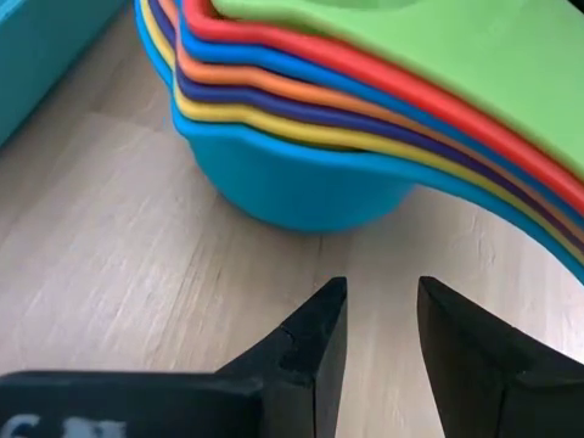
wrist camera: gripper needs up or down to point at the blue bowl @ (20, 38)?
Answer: up
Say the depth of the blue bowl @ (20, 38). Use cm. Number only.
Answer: 9.0
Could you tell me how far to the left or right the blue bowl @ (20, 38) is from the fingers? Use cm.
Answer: 8.5 to the left
